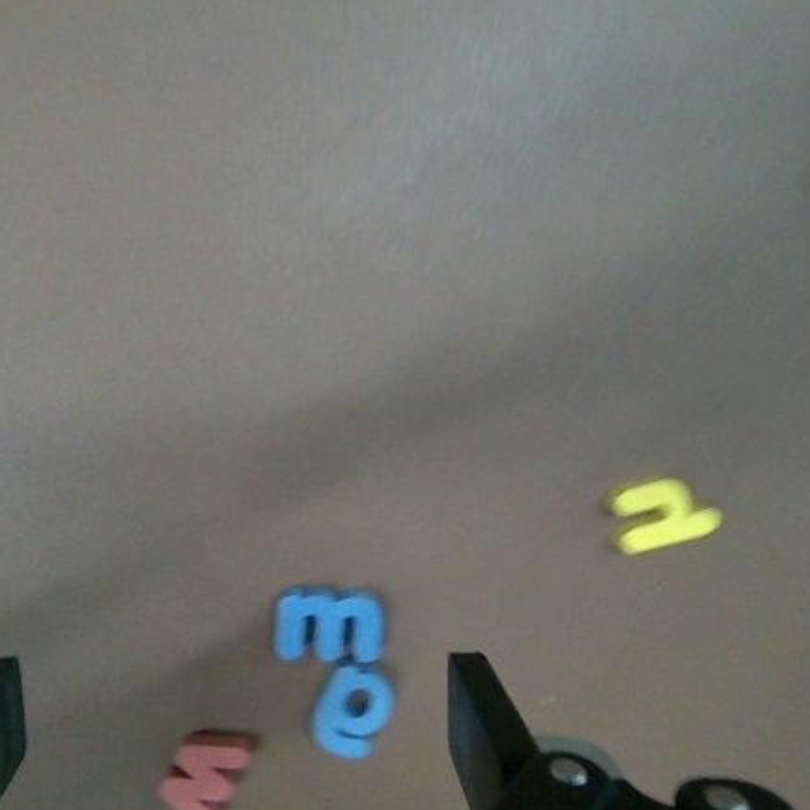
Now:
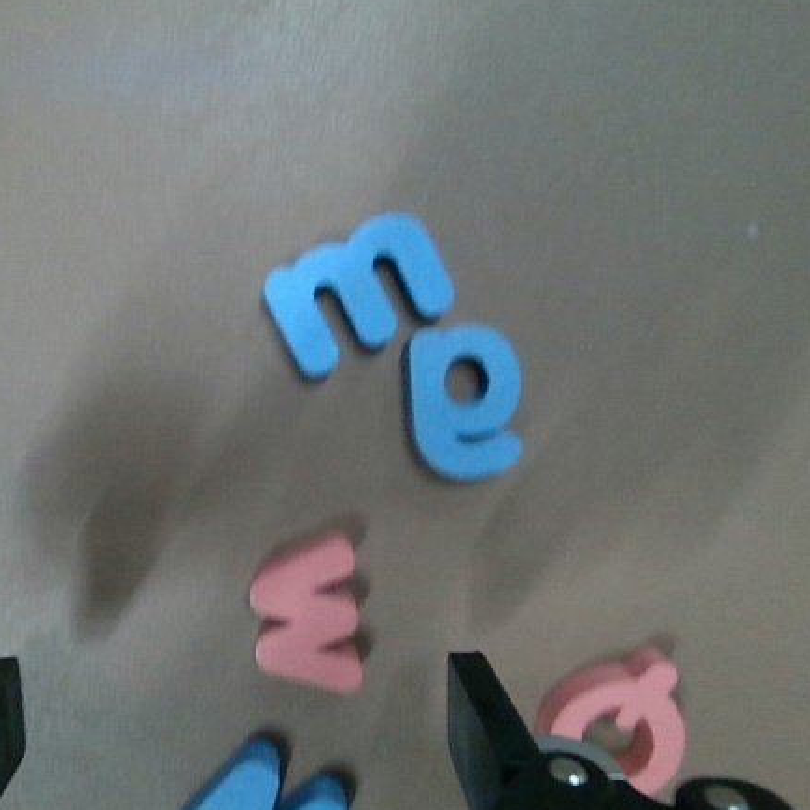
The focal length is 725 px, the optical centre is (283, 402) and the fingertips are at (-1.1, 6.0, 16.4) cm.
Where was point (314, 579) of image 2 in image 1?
[218, 762]
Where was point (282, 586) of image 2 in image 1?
[198, 756]
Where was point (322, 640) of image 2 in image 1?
[202, 795]
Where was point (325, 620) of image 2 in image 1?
[211, 786]
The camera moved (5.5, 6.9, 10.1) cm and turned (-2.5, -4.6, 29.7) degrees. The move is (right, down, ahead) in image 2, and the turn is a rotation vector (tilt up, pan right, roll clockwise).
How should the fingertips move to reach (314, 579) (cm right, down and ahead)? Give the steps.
Match in image 1: (218, 762)
Lens distortion: small
With the camera's turn undone = (218, 762) rotated by (2.5, 4.6, -29.7) degrees = (451, 697)
Disparity in x = 451 − 314 = 137 px
Pixels from centre = 451 − 283 = 168 px
Depth = (focal length × move right − pixels from centre × move ahead) / disparity = (725 × 5.5 − 168 × 10.1) / 137 = (3987.5 − 1696.8) / 137 = 2290.7 / 137 = 16.7 cm
Right of the camera = (x − centre x) × depth / focal length = (314 − 283) × 16.7 / 725 = 0.7 cm
Down from the camera = (y − centre y) × depth / focal length = (579 − 402) × 16.7 / 725 = 4.1 cm
Offset = (right, down, depth) − fingertips = (0.7, 4.1, 16.7) − (-1.1, 6.0, 16.4) = (1.8, -1.9, 0.3) cm
If I closed now, would that point be between the fingertips? no
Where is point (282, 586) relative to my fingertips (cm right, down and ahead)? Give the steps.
Match in image 1: (198, 756)
Lens distortion: small
With the camera's turn undone = (198, 756) rotated by (2.5, 4.6, -29.7) degrees = (430, 701)
Disparity in x = 430 − 282 = 148 px
Pixels from centre = 430 − 283 = 147 px
Depth = (focal length × move right − pixels from centre × move ahead) / disparity = (725 × 5.5 − 147 × 10.1) / 148 = (3987.5 − 1484.7) / 148 = 2502.8 / 148 = 16.9 cm
Right of the camera = (x − centre x) × depth / focal length = (282 − 283) × 16.9 / 725 = 0.0 cm
Down from the camera = (y − centre y) × depth / focal length = (586 − 402) × 16.9 / 725 = 4.3 cm
Offset = (right, down, depth) − fingertips = (0.0, 4.3, 16.9) − (-1.1, 6.0, 16.4) = (1.1, -1.7, 0.5) cm
If I closed now, would that point be between the fingertips? maybe
